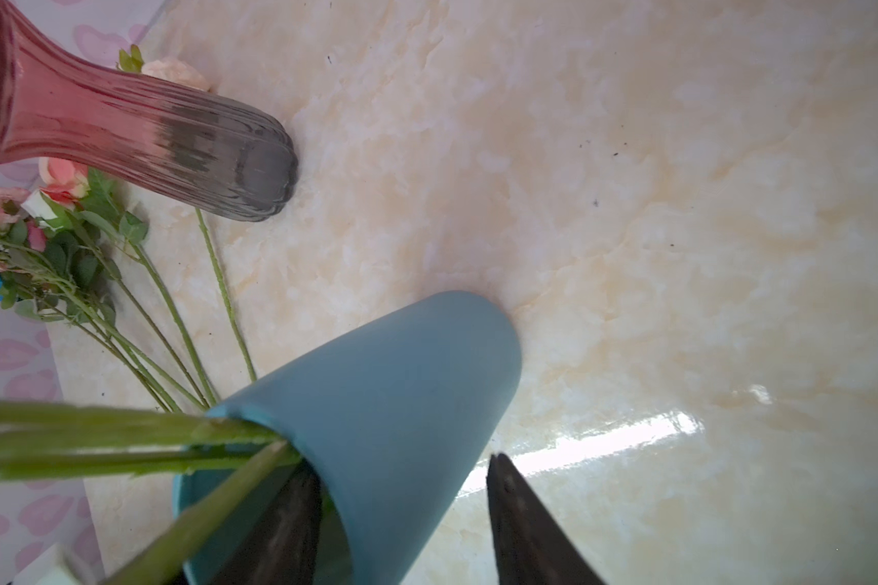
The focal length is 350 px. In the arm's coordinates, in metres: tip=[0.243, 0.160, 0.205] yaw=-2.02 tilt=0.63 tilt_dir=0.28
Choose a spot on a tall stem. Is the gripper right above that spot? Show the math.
Tall stem: pixel (211, 253)
Going straight down, the gripper lands at: (398, 475)
Error right in the picture ≈ -0.324 m
Error up in the picture ≈ 0.076 m
Picture right, in the arm's axes = (cos(yaw), sin(yaw)) = (cos(-2.02), sin(-2.02)) = (-0.434, -0.901)
Picture up, in the arm's axes = (-sin(yaw), cos(yaw)) = (0.901, -0.434)
Move = error right · picture right + error up · picture up = -0.324 · (-0.434, -0.901) + 0.076 · (0.901, -0.434) = (0.209, 0.259) m
Goal = tip + move = (0.243, 0.160) + (0.209, 0.259) = (0.452, 0.419) m
Length of the move = √(0.209² + 0.259²) = 0.333 m
Lined up (within 0.02 m)? 0.333 ≥ 0.02, so no
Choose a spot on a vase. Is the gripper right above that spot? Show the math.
Vase: pixel (10, 101)
Going straight down, the gripper lands at: (398, 475)
Error right in the picture ≈ -0.204 m
Error up in the picture ≈ 0.131 m
Picture right, in the arm's axes = (cos(yaw), sin(yaw)) = (cos(-2.02), sin(-2.02)) = (-0.434, -0.901)
Picture up, in the arm's axes = (-sin(yaw), cos(yaw)) = (0.901, -0.434)
Move = error right · picture right + error up · picture up = -0.204 · (-0.434, -0.901) + 0.131 · (0.901, -0.434) = (0.207, 0.127) m
Goal = tip + move = (0.243, 0.160) + (0.207, 0.127) = (0.450, 0.287) m
Length of the move = √(0.207² + 0.127²) = 0.243 m
Lined up (within 0.02 m)? 0.243 ≥ 0.02, so no
